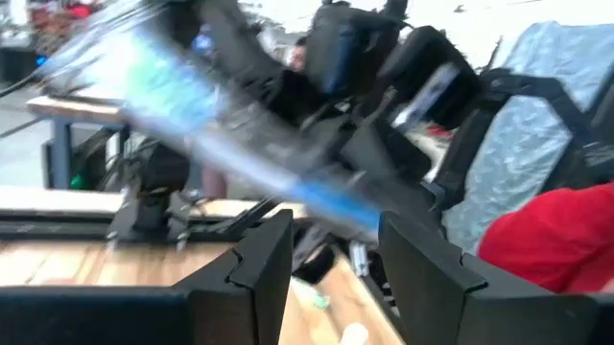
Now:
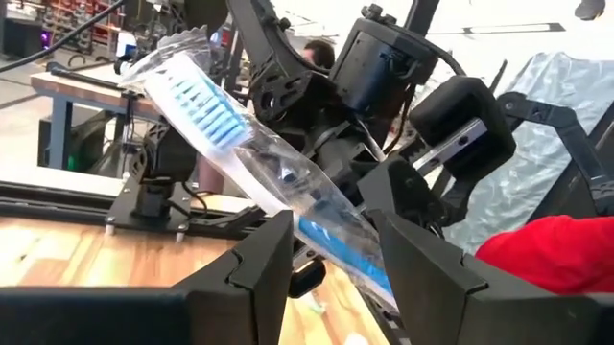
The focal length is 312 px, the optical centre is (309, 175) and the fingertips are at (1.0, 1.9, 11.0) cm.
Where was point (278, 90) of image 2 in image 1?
[255, 93]
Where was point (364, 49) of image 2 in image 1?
[326, 32]
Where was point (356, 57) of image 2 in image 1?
[320, 42]
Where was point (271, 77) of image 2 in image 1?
[247, 83]
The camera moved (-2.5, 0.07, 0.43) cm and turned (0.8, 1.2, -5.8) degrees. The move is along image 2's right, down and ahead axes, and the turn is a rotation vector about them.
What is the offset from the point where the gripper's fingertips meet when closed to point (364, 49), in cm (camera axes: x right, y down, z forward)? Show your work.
Match in image 1: (326, 32)
Lens distortion: small
Corrected for the turn = (326, 32) rotated by (-0.8, -1.2, 5.8) degrees = (333, 40)
Disparity in x = 333 − 364 = -31 px
Pixels from centre = 333 − 309 = 24 px
Depth = (focal length × move right − pixels from centre × move ahead) ÷ disparity = (312 × (-2.5) − 24 × 0.43) ÷ (-31) = (-780 − 10.32) ÷ (-31) = -790.32 ÷ (-31) = 25.5 cm
Right of the camera = (x − centre x) × depth ÷ focal length = (364 − 309) × 25.5 ÷ 312 = 4.5 cm
Down from the camera = (y − centre y) × depth ÷ focal length = (49 − 175) × 25.5 ÷ 312 = -10.3 cm
Offset = (right, down, depth) − fingertips = (4.5, -10.3, 25.5) − (1.0, 1.9, 11.0) = (3.5, -12.2, 14.5) cm
If I closed now, would that point be between the fingertips? no
